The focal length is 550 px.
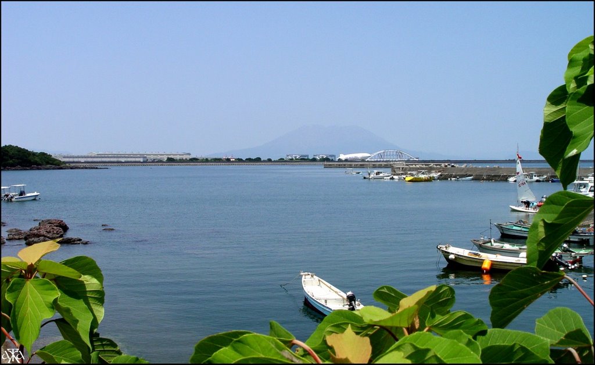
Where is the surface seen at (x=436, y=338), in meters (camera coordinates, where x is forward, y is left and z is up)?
(1.05, -0.27, -0.30)

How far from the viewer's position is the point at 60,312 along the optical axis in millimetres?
1659

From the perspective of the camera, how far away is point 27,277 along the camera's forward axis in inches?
65.8

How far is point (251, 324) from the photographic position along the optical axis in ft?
55.8

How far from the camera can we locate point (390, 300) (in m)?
1.54

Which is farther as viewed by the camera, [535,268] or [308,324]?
[308,324]

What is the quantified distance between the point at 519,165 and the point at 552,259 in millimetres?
19853

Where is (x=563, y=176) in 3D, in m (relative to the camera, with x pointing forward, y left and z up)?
(1.49, -0.73, 0.02)

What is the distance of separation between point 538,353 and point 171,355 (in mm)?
14451

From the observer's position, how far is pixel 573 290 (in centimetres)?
2062

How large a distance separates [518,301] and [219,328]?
16.0 meters

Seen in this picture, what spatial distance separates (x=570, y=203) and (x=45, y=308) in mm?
1400

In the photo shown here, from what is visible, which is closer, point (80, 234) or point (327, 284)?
point (327, 284)

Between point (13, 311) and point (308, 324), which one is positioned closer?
point (13, 311)

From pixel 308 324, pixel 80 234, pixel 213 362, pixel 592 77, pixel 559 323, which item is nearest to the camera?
pixel 213 362

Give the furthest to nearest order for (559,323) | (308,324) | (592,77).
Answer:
(308,324) → (559,323) → (592,77)

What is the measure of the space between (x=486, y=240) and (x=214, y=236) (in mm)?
16238

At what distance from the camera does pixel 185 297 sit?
20078mm

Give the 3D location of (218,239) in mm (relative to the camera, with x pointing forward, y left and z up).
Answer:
(33000, 4765, -3429)

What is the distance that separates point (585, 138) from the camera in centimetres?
126

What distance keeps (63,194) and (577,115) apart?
72568 mm

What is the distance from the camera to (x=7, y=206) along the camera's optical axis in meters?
54.4

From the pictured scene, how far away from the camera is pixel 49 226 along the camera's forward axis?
1357 inches
